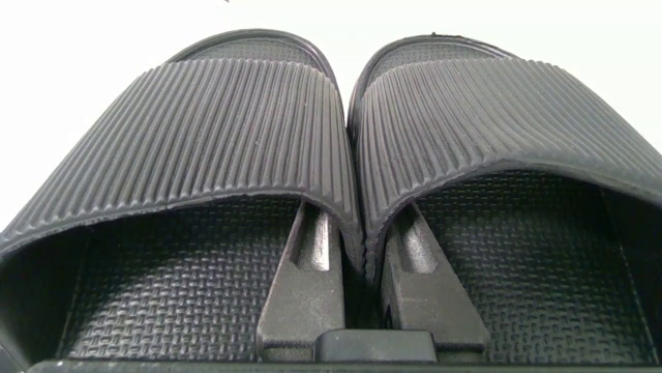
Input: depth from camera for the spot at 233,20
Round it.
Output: 36 centimeters
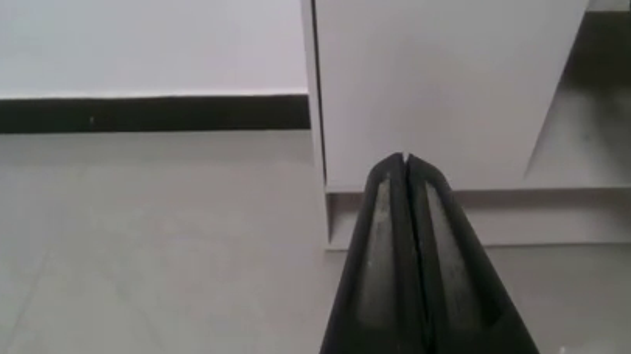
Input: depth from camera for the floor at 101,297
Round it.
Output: 64 centimeters
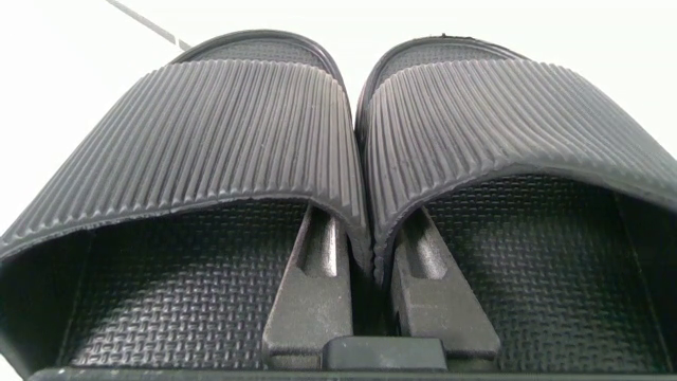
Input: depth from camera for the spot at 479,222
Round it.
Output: 10 centimeters
